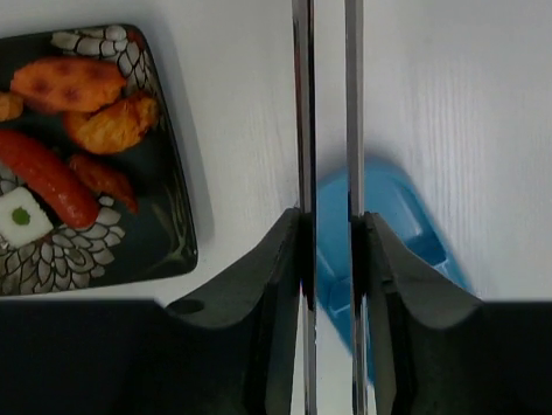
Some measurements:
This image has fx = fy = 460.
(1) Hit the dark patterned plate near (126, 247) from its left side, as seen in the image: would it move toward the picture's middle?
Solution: Yes
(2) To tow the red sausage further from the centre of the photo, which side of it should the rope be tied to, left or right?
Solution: Left
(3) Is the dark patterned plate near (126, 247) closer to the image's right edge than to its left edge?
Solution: No
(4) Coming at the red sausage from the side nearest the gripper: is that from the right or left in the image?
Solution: Right
